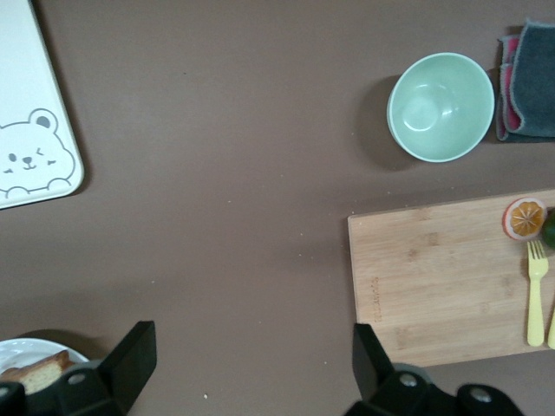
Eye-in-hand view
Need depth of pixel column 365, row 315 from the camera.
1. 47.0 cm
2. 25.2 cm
1
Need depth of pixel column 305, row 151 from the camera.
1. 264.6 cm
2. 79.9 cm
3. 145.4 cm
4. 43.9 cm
4
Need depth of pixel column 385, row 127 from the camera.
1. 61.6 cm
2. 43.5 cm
2
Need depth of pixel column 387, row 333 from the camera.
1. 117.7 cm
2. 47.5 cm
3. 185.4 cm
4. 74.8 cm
2
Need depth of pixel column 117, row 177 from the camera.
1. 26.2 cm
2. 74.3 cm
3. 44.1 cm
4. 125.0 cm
3
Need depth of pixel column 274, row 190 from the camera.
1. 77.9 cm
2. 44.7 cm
2
